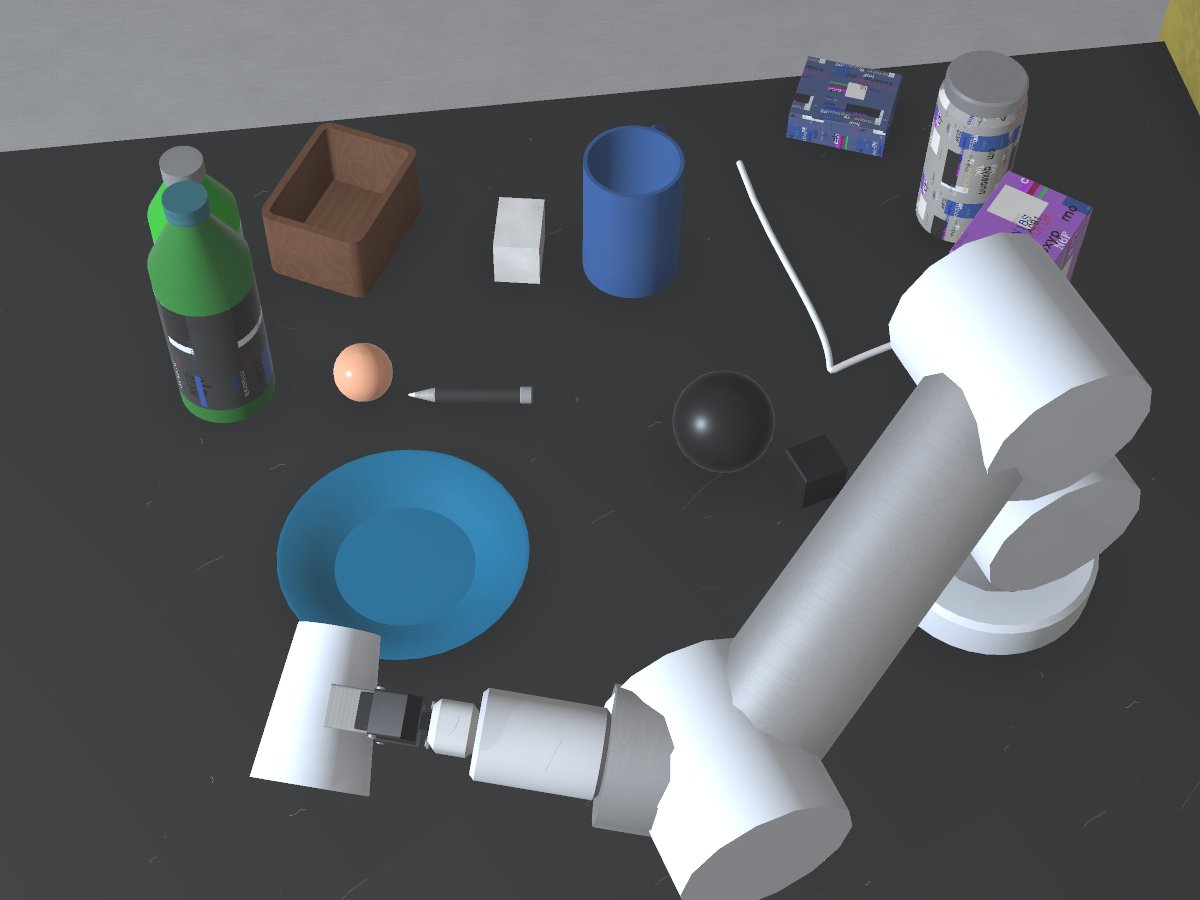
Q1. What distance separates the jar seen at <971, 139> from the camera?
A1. 142 centimeters.

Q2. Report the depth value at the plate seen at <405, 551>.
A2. 133 centimeters.

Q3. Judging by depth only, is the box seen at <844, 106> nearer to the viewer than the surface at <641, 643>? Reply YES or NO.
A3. NO.

